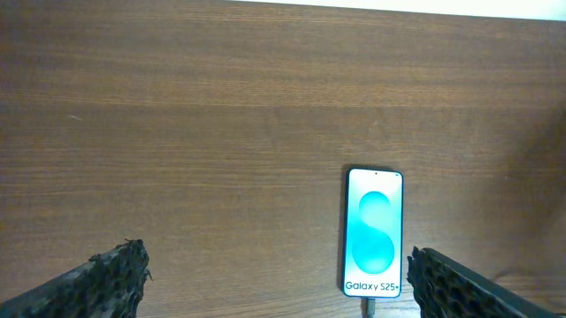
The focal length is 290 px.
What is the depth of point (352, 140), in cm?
38.6
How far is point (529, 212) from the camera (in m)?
0.408
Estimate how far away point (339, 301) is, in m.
0.353
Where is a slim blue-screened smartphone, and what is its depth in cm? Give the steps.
Location: (374, 185)
Endpoints: (371, 297), (375, 170)
Apparent size = √((375 - 371)² + (297 - 170)²) = 127 px
Physical size ≈ 15.8 cm
Distance = focal length · physical size / apparent size = 290 · 15.8 / 127 = 36.1 cm
